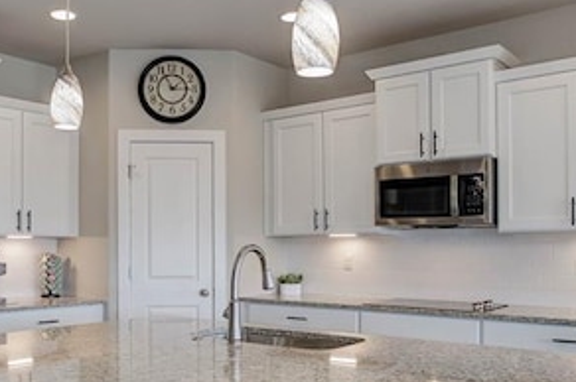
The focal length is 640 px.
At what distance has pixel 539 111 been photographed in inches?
155

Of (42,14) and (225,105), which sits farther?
(225,105)

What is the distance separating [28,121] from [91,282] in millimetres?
1263

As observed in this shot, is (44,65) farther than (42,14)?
Yes

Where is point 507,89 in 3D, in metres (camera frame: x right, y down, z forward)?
(1.27, -0.57, 4.04)

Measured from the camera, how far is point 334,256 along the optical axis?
16.3 feet

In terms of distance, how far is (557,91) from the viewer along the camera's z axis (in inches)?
154

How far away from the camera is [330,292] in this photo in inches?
195

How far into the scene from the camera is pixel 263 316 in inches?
177

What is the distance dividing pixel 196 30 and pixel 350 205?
1588 mm

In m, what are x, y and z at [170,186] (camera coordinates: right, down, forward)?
(-0.87, -0.03, 4.66)

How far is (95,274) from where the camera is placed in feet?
15.3

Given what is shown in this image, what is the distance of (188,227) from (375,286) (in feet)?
4.73

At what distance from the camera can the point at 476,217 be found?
4003mm

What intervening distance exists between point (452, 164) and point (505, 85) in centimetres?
53

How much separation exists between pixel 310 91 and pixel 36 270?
2599 mm

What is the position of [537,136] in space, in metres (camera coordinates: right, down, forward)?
(1.41, -0.29, 3.94)

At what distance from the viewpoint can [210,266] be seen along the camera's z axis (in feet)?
15.2

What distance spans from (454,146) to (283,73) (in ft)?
5.98

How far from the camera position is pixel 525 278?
421 cm
